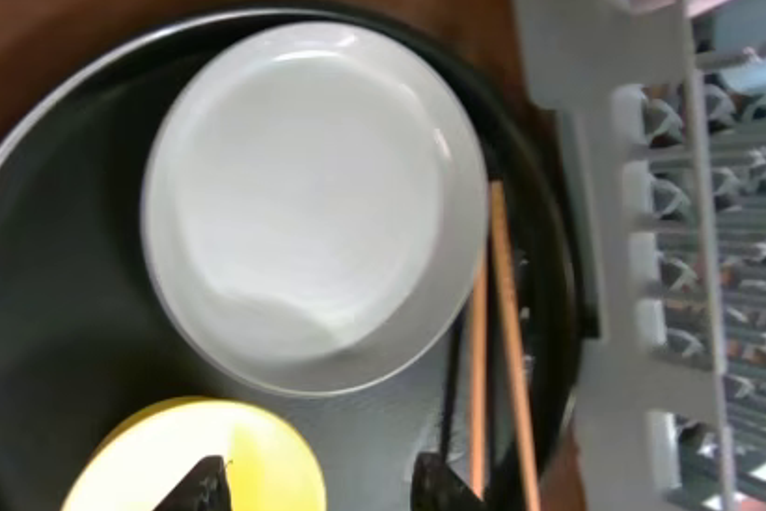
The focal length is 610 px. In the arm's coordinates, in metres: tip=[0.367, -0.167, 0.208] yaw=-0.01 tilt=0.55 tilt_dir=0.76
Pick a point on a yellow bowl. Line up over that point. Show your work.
Yellow bowl: pixel (110, 495)
Going straight down, the gripper lands at: (143, 303)
Error right in the image ≈ -0.018 m
Error up in the image ≈ -0.090 m
Image right, in the arm's axes = (cos(yaw), sin(yaw)) = (cos(-0.01), sin(-0.01)) = (1.000, -0.010)
Image up, in the arm's axes = (-sin(yaw), cos(yaw)) = (0.010, 1.000)
Move = error right · image right + error up · image up = -0.018 · (1.000, -0.010) + (-0.090) · (0.010, 1.000) = (-0.019, -0.090) m
New position = tip + move = (0.367, -0.167) + (-0.019, -0.090) = (0.348, -0.257) m
Distance to move = √((-0.019)² + (-0.090)²) = 0.092 m
Lined up to begin with (within 0.02 m)? 0.092 ≥ 0.02, so no
